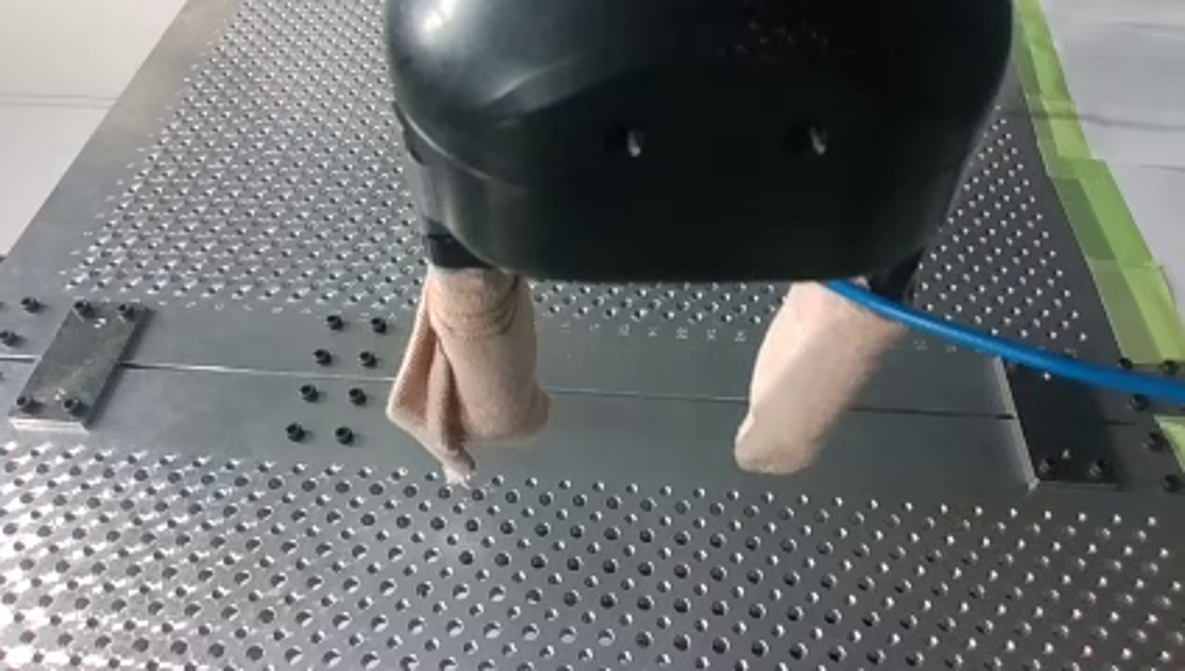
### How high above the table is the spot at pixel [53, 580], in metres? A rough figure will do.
It's 0.00 m up.

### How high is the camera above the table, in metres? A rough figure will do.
The camera is at 0.44 m.

